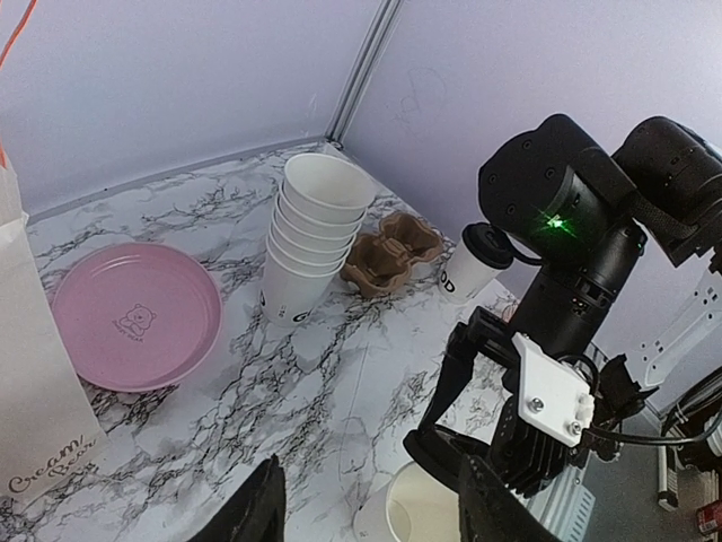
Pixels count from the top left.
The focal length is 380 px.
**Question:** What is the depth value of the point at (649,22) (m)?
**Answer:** 0.411 m

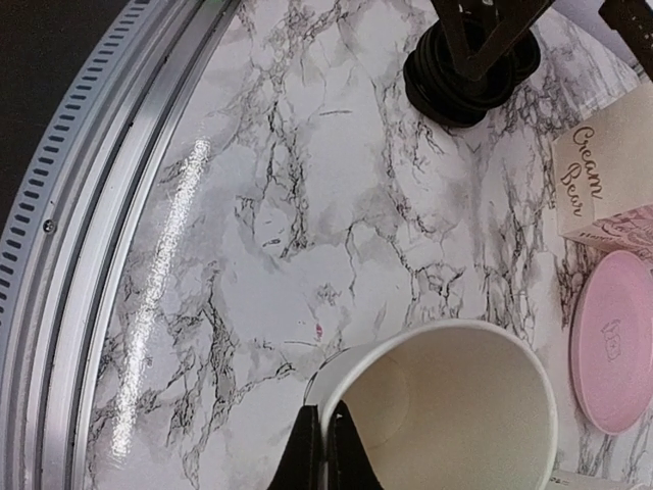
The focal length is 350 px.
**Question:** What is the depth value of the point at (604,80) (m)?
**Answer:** 0.405 m

